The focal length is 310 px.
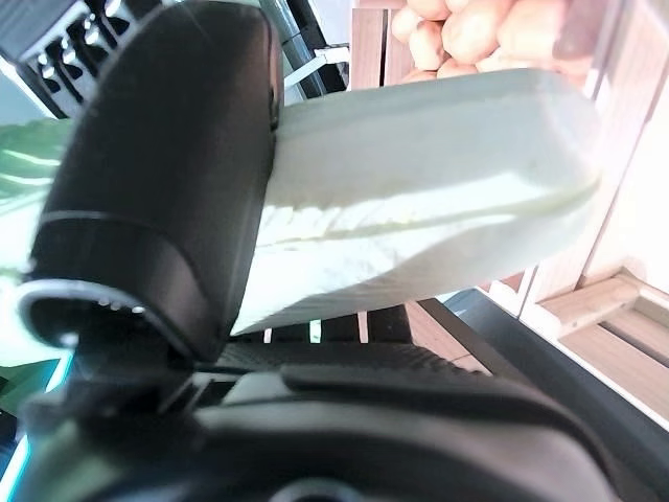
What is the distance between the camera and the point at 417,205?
84 millimetres

